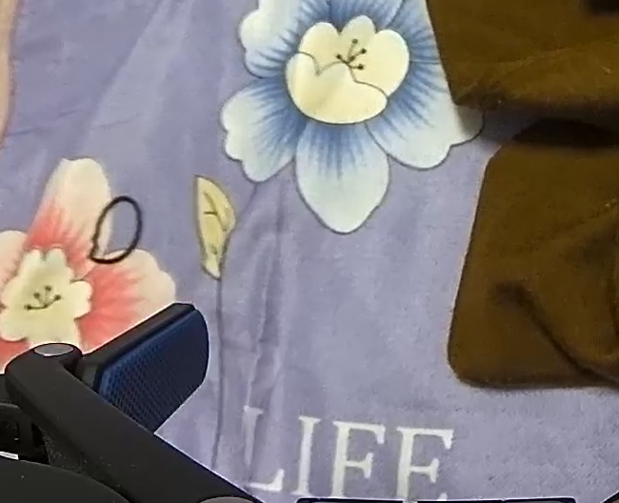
From this vantage point, how far off is point (251, 292)? Round it. 13 inches
From this vantage point, how far off is point (72, 11)? Round it. 17 inches
From this vantage point, how far off is point (547, 17)? Round it. 12 inches
From this vantage point, how far off is point (80, 175)? Round it. 16 inches
From this vantage point, how far off is point (339, 228)? Round it. 13 inches
From this vantage point, how far off is point (427, 103)? Round it. 13 inches
Tell me if point (445, 73) is nearer to the camera than 22 inches. yep
